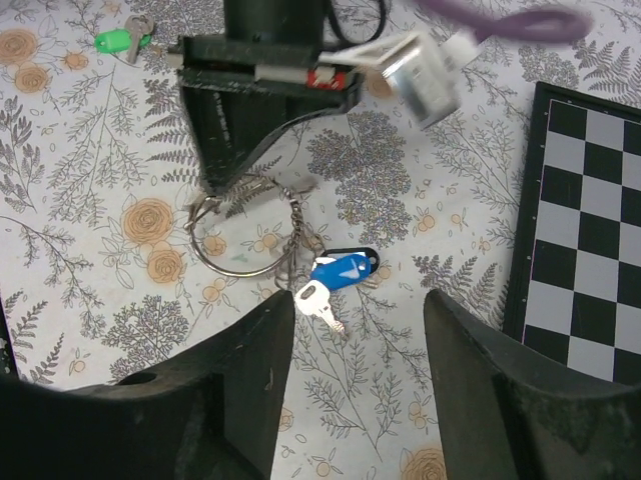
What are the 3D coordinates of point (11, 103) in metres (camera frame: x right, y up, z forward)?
(-0.262, 0.117, 0.394)

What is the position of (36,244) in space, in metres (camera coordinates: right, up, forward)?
(-0.217, -0.004, 0.352)

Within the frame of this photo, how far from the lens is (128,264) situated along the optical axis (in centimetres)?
34.8

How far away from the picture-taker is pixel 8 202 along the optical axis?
14.30 inches

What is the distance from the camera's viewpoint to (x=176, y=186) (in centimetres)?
36.9

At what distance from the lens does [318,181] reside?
1.223ft

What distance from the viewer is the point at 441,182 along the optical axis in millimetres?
373

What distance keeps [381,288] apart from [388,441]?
0.112 metres

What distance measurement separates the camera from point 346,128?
1.280 ft

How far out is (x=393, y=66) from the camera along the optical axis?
21.6 cm

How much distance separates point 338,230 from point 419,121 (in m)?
0.145

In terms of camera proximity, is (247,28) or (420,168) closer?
(247,28)

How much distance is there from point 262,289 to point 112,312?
0.364 ft

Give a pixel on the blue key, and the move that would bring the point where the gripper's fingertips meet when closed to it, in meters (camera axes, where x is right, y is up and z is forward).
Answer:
(343, 268), offset (0.005, -0.002, 0.181)

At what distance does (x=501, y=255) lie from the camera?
0.352 m

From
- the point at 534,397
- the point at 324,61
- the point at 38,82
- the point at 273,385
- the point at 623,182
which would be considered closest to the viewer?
the point at 534,397

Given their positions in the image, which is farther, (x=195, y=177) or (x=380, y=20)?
(x=380, y=20)

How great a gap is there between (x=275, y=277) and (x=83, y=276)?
145mm

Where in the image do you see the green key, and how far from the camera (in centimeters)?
[115,40], 41.5 centimeters
